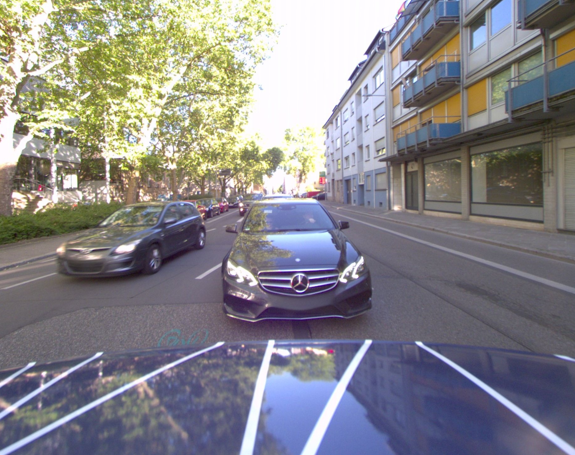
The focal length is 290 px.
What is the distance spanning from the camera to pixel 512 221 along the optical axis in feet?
36.6

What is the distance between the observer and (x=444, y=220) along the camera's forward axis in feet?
48.5

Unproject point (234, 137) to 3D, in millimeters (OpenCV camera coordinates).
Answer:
(-7053, -11906, 36341)

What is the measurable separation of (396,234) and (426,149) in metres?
5.73

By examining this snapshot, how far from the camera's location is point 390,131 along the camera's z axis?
21.0 meters

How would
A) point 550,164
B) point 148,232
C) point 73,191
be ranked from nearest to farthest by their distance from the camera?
point 148,232
point 550,164
point 73,191

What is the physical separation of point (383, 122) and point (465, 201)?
11246 mm

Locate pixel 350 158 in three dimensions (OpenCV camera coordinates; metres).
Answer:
(7.13, -7.96, 32.58)

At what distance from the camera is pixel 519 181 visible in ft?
57.0

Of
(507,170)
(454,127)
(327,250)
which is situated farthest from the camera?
(507,170)

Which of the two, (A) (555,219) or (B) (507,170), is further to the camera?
(B) (507,170)

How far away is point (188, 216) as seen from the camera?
8008 millimetres

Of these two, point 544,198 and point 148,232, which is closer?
point 148,232

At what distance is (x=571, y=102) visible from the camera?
7044 mm

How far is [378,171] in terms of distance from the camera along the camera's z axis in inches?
952

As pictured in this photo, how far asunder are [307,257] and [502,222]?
11273 mm

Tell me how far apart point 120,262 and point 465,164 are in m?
14.1

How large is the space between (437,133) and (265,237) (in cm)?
1138

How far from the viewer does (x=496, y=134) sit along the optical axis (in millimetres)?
10813

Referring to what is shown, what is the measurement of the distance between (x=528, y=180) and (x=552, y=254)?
1298 cm

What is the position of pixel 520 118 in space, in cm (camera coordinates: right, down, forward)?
(682, -323, 851)

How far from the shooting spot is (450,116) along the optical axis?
46.1ft
